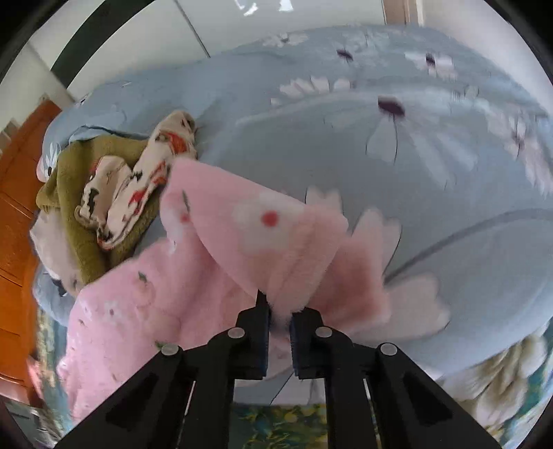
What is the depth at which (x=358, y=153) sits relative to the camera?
166 millimetres

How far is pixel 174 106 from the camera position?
42.1 cm

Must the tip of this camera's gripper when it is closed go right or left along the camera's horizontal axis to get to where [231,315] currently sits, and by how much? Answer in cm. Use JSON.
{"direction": "left", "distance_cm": 3.4}

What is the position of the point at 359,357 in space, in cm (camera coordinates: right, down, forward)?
(3.1, 4.6, 6.5)

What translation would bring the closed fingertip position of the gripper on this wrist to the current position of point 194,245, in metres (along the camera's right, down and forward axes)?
(-0.065, -0.029, 0.029)

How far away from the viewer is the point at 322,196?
16.0 cm

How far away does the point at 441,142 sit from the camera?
0.141 metres

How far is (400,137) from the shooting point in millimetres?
158

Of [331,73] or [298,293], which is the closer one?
[298,293]

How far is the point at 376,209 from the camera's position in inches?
5.53

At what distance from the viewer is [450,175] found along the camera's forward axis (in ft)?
0.418

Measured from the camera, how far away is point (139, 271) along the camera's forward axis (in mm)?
187

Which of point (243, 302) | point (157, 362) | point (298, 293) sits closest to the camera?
point (157, 362)

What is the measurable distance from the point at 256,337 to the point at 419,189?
0.499 ft

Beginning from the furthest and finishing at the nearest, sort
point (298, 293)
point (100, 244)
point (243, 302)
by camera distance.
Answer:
point (100, 244) → point (243, 302) → point (298, 293)

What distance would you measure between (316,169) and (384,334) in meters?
0.138

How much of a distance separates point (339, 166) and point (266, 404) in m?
0.195

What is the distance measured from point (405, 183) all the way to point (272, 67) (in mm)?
420

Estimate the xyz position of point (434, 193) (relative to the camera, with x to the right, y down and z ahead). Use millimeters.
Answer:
(122, -32, 128)

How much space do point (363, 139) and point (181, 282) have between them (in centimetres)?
20.4

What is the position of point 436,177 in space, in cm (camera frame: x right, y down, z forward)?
(13.2, -4.8, 13.2)

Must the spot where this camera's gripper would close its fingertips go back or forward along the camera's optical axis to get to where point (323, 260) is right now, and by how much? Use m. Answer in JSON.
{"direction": "back", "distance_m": 0.027}

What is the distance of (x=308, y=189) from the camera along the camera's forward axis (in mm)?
167

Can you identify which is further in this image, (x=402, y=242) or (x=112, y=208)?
(x=112, y=208)

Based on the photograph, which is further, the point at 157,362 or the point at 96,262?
the point at 96,262

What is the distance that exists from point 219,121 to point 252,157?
0.151 metres

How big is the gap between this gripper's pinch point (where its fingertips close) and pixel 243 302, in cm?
3.3
